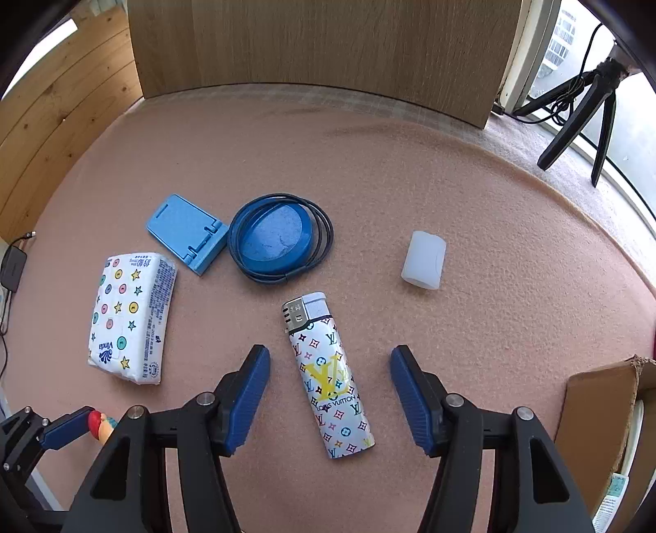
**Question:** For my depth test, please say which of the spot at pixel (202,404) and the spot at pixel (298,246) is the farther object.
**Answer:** The spot at pixel (298,246).

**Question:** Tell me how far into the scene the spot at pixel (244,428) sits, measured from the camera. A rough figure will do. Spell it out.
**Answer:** Seventy-five millimetres.

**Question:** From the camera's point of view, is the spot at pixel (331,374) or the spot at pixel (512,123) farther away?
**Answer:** The spot at pixel (512,123).

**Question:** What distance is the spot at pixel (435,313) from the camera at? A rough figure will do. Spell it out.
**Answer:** One hundred twenty-nine millimetres.

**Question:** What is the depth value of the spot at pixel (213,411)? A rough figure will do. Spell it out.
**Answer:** Seventy millimetres.

